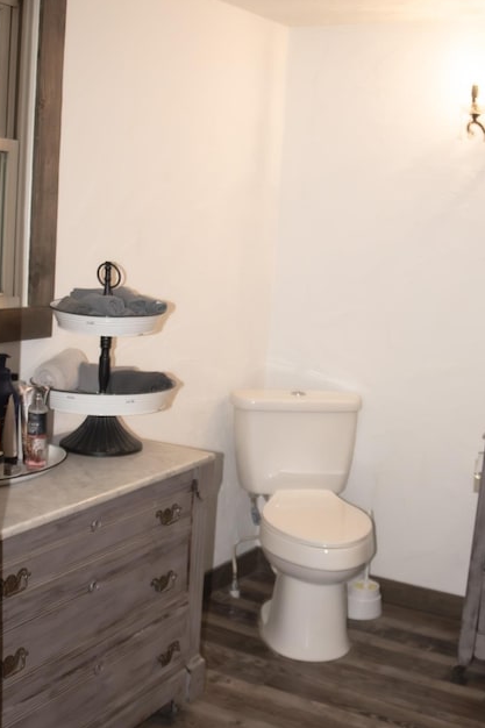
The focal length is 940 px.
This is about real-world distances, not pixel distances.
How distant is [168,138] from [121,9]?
19.3 inches

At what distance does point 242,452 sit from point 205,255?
79 centimetres

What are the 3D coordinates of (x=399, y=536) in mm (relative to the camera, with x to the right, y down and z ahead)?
(654, 717, 3954)

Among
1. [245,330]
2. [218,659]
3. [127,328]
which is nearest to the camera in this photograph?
[127,328]

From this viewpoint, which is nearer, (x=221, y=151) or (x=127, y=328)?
(x=127, y=328)

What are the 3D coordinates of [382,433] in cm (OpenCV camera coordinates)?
(58, 29, 396)

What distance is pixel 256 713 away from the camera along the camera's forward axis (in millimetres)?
3017

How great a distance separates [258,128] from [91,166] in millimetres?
1080

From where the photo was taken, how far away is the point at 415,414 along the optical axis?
12.7ft

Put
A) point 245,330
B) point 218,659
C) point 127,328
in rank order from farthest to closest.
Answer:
point 245,330, point 218,659, point 127,328

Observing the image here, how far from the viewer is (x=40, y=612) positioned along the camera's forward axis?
2.34m

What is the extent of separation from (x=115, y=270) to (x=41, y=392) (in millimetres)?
555

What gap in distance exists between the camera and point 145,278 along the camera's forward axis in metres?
3.35

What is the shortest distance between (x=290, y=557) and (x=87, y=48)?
183 cm

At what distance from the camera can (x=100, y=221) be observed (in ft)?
10.2

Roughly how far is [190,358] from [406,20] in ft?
5.19

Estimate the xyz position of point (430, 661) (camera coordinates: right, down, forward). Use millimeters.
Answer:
(683, 1074, 3463)

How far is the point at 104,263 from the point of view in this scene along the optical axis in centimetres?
299

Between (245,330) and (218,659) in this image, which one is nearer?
(218,659)

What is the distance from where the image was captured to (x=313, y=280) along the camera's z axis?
407 centimetres

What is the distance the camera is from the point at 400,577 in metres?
3.97

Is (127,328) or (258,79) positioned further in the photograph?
(258,79)

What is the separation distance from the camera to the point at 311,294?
408 centimetres
